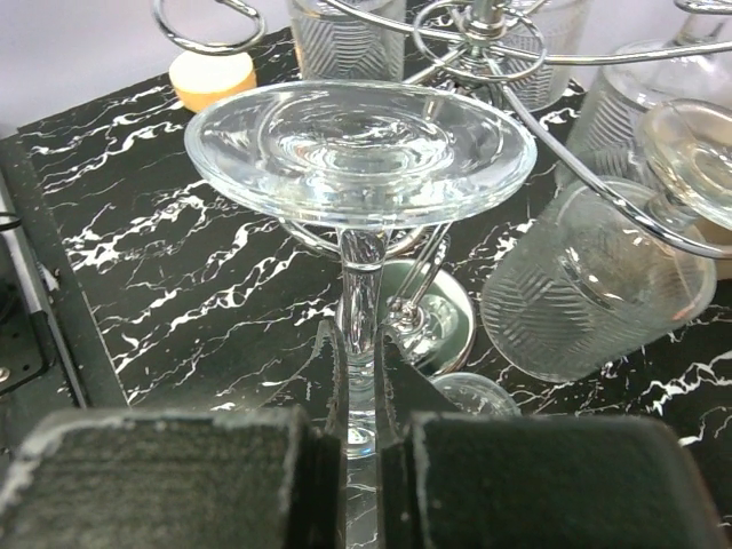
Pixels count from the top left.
So is the spot at pixel x=213, y=259 further from the camera than 0.8 metres, would you say?
a. No
b. Yes
=> a
Can you tell me which is farther away, the spot at pixel x=241, y=464 or the spot at pixel x=392, y=69?
a. the spot at pixel x=392, y=69
b. the spot at pixel x=241, y=464
=> a
Estimate the true distance between the spot at pixel x=149, y=200 and the spot at pixel x=120, y=95.
a. 0.40 metres
b. 0.20 metres
=> b
